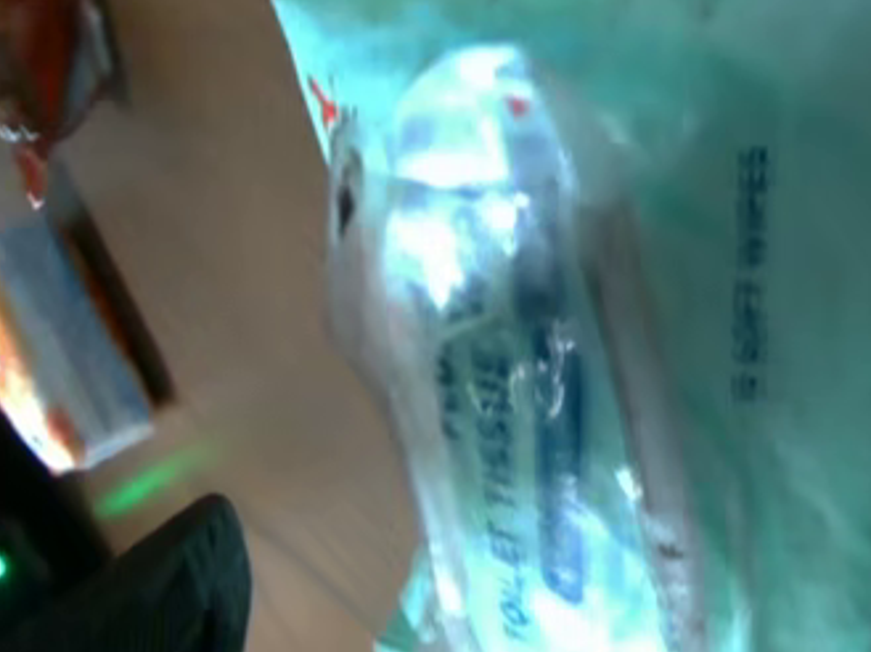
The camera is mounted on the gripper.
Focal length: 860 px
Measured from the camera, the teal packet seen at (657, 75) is 2.6 inches away.
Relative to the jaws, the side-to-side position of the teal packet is 0.3 inches right.
